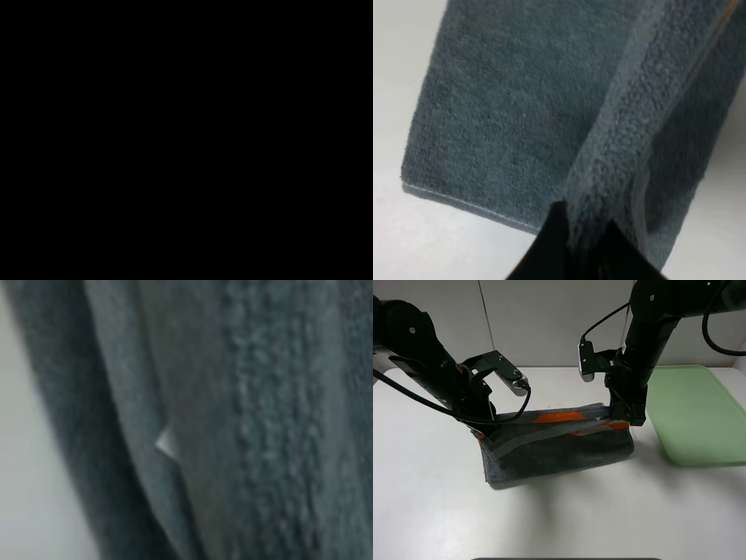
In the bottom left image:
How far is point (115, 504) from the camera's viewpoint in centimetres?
19.0

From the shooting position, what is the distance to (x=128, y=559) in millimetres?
194

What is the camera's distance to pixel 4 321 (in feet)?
0.59

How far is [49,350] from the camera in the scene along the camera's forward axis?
0.589 ft
